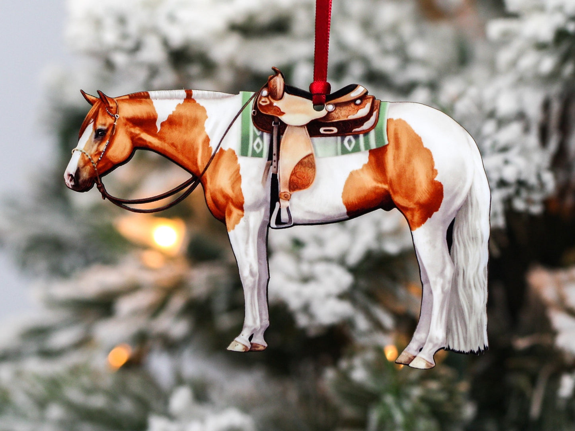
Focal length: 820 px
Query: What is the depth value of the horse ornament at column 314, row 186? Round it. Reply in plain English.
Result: The horse ornament at column 314, row 186 appears at a camera distance of 8 inches.
